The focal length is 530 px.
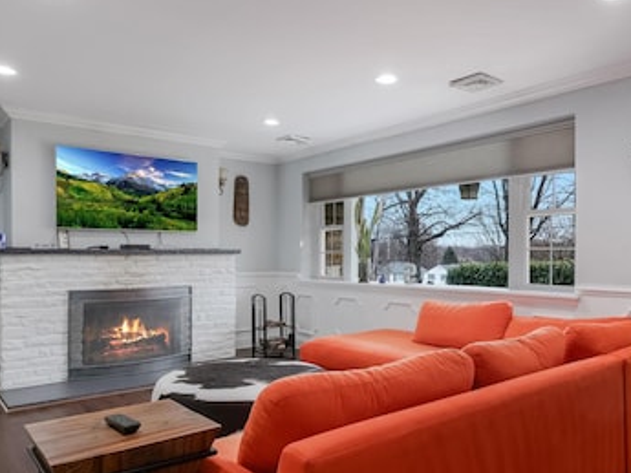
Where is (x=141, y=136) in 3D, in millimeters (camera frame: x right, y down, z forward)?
(-1722, -1007, 5643)

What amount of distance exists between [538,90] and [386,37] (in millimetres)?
1467

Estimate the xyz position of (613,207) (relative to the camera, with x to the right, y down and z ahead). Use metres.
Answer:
(2.07, -0.20, 3.48)

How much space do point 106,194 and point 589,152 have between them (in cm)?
433

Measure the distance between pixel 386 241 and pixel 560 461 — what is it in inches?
156

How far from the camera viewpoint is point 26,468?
3065 millimetres

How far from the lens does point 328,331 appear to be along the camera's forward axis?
6.10 metres

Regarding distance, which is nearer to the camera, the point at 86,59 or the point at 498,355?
the point at 498,355

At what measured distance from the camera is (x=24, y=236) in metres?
5.03

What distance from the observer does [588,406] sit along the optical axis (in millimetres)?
2057

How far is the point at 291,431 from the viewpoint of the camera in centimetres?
145

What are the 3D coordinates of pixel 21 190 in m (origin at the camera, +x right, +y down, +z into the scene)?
(-2.58, -0.39, 5.05)

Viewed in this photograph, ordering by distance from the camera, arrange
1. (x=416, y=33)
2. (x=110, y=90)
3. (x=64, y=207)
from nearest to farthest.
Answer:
(x=416, y=33) → (x=110, y=90) → (x=64, y=207)

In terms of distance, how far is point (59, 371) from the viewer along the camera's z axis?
4898 mm

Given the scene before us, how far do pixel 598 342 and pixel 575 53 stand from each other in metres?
1.86

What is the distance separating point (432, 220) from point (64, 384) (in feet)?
12.1

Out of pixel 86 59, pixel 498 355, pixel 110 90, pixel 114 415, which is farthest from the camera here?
pixel 110 90

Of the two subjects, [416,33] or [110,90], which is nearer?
[416,33]

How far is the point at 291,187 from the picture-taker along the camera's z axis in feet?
22.3

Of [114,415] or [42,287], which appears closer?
[114,415]

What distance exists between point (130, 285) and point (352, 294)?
7.32ft

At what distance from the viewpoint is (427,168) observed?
504cm

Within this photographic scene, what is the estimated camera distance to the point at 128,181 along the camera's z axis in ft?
18.0
